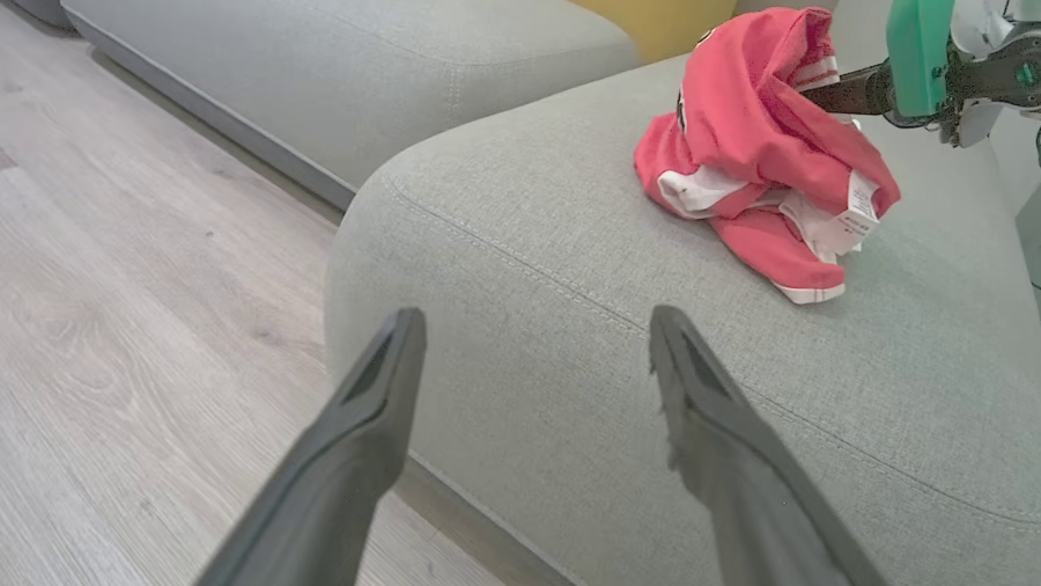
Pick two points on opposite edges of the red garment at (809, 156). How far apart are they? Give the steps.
Real size ≈ 17.0 cm
Opposite edges: (685, 66), (886, 211)
Apparent size = sqrt((886 - 685)^2 + (211 - 66)^2) = 248 px
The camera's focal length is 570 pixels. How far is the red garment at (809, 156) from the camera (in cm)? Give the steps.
Depth = focal length * real size / apparent size = 570 * 17.0 / 248 = 39.1 cm
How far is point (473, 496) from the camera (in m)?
0.456
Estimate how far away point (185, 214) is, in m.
0.861
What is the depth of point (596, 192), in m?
0.430
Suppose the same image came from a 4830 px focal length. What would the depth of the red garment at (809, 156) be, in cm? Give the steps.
Depth = focal length * real size / apparent size = 4830 * 17.0 / 248 = 331.1 cm
